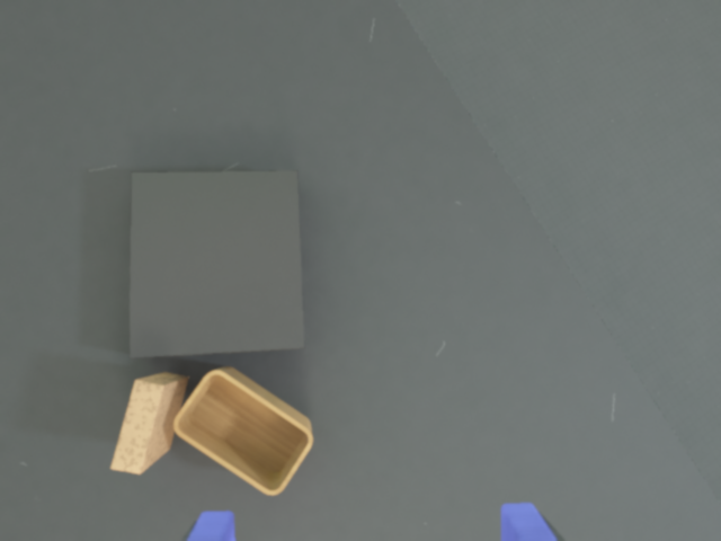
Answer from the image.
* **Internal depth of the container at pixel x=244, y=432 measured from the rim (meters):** 0.046 m
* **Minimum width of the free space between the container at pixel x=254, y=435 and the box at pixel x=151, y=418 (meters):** 0.008 m
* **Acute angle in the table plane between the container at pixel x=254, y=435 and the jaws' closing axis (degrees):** 35 deg
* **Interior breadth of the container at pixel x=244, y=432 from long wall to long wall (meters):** 0.045 m
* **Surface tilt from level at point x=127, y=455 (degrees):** 0 deg
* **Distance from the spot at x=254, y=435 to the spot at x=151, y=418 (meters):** 0.093 m
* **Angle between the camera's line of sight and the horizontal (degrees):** 79 deg
